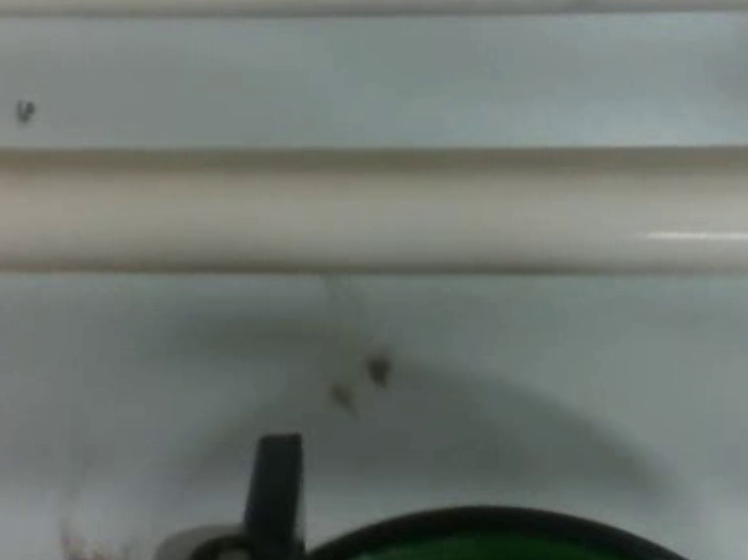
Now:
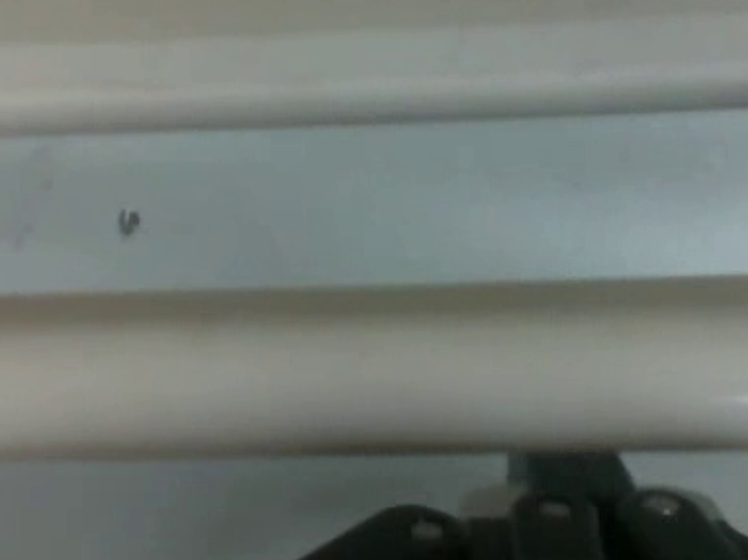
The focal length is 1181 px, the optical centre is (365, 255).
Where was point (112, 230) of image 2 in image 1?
[10, 117]
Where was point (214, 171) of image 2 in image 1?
[100, 68]
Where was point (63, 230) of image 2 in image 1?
out of view
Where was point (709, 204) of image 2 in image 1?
[517, 107]
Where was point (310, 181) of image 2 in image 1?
[183, 79]
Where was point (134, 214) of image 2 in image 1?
[30, 103]
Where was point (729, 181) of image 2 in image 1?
[534, 87]
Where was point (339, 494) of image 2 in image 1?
[196, 341]
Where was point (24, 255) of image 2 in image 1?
out of view
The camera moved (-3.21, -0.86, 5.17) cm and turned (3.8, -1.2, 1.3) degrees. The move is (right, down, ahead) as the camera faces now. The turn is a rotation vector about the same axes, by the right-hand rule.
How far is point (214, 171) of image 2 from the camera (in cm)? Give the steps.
Match in image 1: (100, 68)
Lens distortion: small
Corrected for the turn = (100, 68) rotated by (-3.8, 1.2, -1.3) degrees = (125, 154)
Disparity in x = 125 - 214 = -89 px
Pixels from centre = 125 - 365 = -240 px
Depth = (focal length × move right - pixels from centre × move ahead) / disparity = (1181 × (-3.21) - (-240) × 5.17) / (-89) = (-3791.01 - (-1240.8)) / (-89) = -2550.21 / (-89) = 28.7 cm
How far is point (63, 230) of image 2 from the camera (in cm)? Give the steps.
Match in image 1: out of view, so can't triangulate
Depth by eye ≈ 29.3 cm
